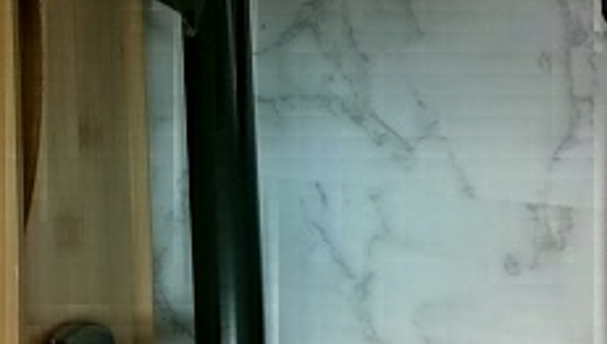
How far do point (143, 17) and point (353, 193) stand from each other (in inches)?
4.46

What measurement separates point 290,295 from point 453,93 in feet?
0.336

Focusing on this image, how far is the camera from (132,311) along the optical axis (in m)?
0.293

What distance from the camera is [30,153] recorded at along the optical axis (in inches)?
8.68

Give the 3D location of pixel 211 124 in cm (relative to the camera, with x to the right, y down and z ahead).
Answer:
(-2.7, -1.4, 24.1)

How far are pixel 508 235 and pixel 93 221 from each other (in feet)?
0.516

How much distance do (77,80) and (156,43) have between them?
0.269ft

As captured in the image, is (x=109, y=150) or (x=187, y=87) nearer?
(x=187, y=87)

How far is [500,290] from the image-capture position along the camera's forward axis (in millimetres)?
316

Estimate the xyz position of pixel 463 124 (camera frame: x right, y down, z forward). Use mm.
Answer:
(62, -18, 324)

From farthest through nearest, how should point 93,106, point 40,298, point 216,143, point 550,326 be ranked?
point 550,326 → point 93,106 → point 216,143 → point 40,298

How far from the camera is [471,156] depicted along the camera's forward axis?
1.057 feet

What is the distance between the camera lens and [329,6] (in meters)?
0.334

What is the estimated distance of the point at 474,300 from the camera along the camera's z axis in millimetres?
316

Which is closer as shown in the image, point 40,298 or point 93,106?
point 40,298

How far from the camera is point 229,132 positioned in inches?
9.50

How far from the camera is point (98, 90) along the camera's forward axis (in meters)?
0.279

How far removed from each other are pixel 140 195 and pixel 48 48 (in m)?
0.088

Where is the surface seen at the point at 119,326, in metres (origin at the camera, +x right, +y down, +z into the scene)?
(-0.064, 0.054, 0.279)

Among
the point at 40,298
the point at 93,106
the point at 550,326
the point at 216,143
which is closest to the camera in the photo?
the point at 40,298

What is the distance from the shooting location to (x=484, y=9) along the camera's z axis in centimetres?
32.7

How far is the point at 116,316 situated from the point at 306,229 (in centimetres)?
8.6

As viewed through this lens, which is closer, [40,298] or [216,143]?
[40,298]
